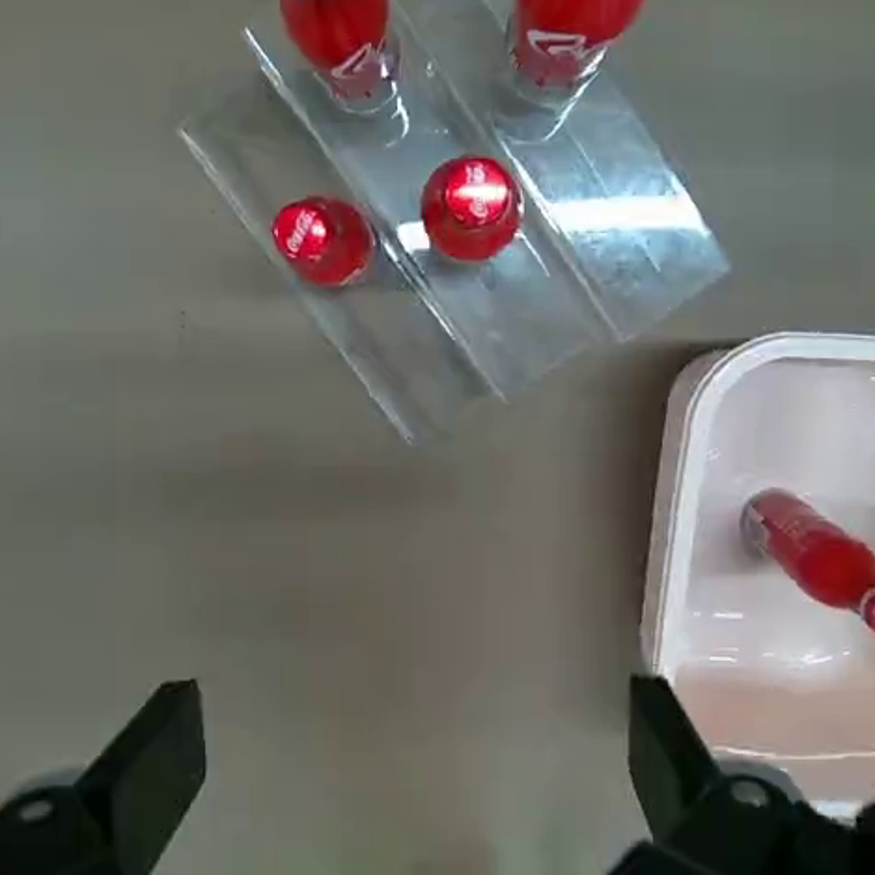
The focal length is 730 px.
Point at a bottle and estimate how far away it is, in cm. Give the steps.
Position in the image: (834, 568)
Edge pixels: (812, 597), (854, 538)
Span in pixels = √((854 − 812)² + (597 − 538)²) = 72 px
Physical span ≈ 5.0 cm
Distance = focal length × physical span / span in pixels = 730 × 5.0 / 72 = 50.7 cm
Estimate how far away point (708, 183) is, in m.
0.544
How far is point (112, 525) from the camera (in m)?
0.608
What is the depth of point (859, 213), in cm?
54.7
